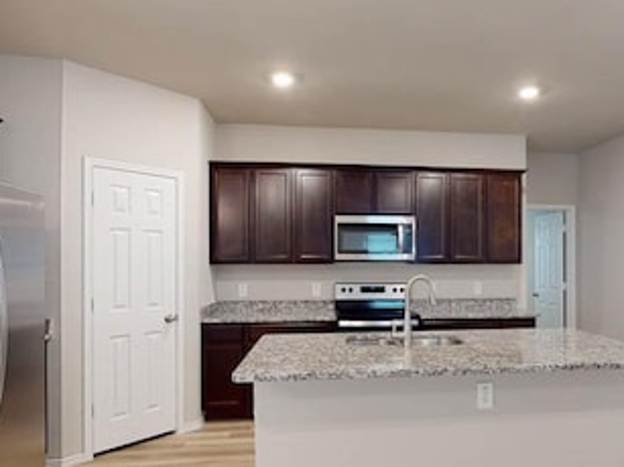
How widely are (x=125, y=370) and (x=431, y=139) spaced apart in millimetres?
3488

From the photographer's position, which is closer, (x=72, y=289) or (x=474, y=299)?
(x=72, y=289)

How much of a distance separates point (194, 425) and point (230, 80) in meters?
2.72

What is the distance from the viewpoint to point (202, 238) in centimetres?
485

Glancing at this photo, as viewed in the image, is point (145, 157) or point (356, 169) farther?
point (356, 169)

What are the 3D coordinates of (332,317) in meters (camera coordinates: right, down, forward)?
(0.21, 0.76, 4.75)

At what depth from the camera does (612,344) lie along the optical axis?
2.75 meters

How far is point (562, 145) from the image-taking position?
18.8ft

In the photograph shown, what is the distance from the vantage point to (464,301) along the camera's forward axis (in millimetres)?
5274

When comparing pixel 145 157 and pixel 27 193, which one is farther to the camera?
pixel 145 157

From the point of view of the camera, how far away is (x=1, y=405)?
283 centimetres

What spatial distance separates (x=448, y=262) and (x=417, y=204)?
25.8 inches

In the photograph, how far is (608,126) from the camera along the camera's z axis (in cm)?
490

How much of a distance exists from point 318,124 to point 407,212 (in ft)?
3.95

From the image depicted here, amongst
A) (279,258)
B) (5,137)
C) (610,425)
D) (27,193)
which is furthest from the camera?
(279,258)

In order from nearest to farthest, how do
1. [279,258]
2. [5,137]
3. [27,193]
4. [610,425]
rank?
[610,425], [27,193], [5,137], [279,258]

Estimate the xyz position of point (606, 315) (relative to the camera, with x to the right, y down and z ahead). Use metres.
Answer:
(3.29, 0.92, 5.50)

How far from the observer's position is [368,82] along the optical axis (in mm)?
3949

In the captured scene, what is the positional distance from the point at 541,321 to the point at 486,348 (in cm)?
417

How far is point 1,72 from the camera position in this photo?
3835 millimetres

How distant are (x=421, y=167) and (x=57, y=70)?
3067 millimetres

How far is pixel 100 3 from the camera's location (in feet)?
9.82

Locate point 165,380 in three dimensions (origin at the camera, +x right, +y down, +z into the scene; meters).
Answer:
(-1.10, 1.16, 4.31)
